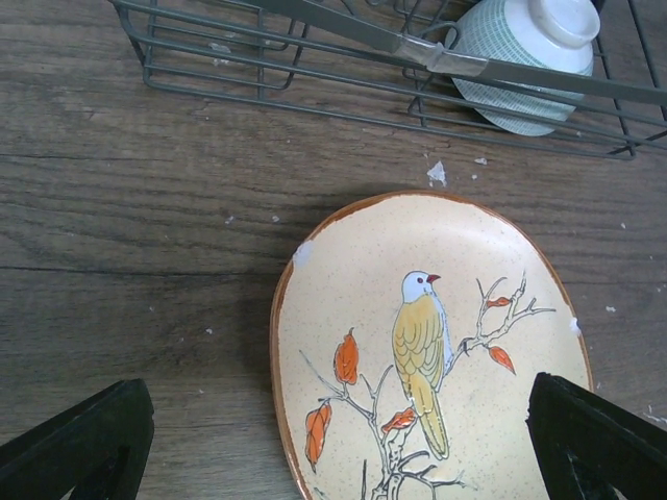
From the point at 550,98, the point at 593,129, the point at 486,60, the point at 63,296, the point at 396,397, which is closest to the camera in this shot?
the point at 486,60

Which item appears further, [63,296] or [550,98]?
[550,98]

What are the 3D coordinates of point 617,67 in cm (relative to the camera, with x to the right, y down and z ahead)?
(27.6, -18.4, 39.8)

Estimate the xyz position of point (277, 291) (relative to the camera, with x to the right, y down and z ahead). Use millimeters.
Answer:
(-29, 18, 200)

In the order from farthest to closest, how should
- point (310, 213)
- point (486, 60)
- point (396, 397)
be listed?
point (310, 213) → point (396, 397) → point (486, 60)

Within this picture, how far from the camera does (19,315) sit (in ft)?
0.605

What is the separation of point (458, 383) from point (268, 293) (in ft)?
0.393

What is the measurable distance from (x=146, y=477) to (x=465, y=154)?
0.910ft

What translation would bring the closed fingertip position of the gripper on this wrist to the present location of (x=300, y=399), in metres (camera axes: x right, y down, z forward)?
(-0.019, 0.036, 0.102)

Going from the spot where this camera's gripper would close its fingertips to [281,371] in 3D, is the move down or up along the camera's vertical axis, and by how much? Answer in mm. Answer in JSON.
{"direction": "down", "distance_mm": 20}

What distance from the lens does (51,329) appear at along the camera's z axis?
7.36 inches

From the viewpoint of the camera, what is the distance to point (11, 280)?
0.615 ft

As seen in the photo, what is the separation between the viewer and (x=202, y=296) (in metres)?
0.213

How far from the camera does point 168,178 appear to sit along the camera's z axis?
224 mm

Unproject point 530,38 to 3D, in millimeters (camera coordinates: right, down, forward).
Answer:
(123, -137, 257)

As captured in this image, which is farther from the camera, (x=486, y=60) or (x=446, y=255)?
(x=446, y=255)

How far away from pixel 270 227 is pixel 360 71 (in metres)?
0.139

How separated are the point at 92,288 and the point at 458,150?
0.249 meters

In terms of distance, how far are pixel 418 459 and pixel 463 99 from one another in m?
0.256

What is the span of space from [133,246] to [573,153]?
338 millimetres

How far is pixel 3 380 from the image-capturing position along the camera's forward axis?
0.578 feet

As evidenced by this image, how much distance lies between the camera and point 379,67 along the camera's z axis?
29.7cm

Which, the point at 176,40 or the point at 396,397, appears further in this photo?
the point at 176,40

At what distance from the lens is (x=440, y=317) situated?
242 millimetres

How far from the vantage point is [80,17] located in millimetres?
234

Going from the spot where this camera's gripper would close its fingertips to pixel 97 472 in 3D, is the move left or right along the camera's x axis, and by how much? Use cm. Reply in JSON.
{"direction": "left", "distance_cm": 4.9}

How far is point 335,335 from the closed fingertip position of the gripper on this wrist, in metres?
0.123
